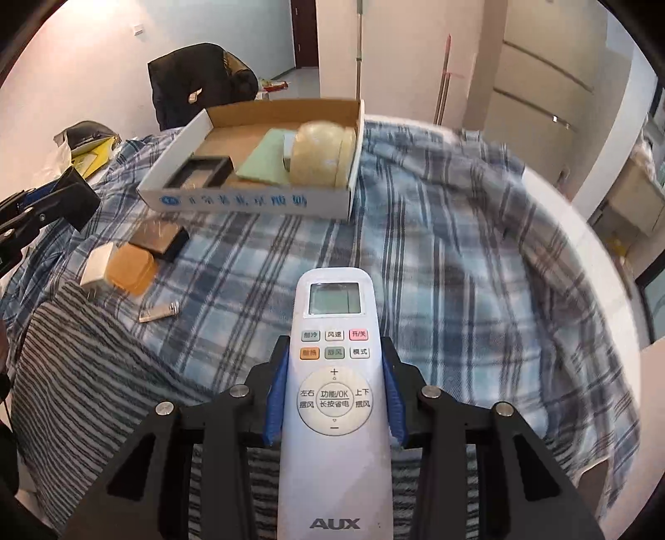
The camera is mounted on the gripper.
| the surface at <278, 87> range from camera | 2.43 m |
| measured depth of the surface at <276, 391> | 0.08 m |
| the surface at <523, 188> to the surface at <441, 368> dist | 0.19 m |
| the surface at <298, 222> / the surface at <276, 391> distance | 0.17 m |
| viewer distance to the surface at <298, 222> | 0.23 m |
